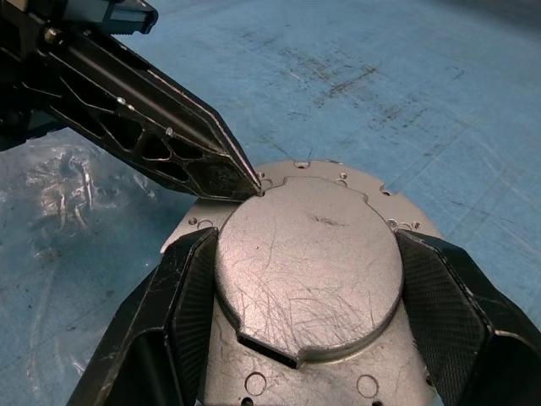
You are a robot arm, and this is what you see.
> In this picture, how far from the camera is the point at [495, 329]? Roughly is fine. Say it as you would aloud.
Six centimetres.
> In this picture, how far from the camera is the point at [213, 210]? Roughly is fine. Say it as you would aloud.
Eleven centimetres.
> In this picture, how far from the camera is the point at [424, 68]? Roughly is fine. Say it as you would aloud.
Twenty-five centimetres.
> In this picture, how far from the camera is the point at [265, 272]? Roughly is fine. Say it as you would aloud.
Nine centimetres.
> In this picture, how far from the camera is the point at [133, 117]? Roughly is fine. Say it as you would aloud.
Nine centimetres.
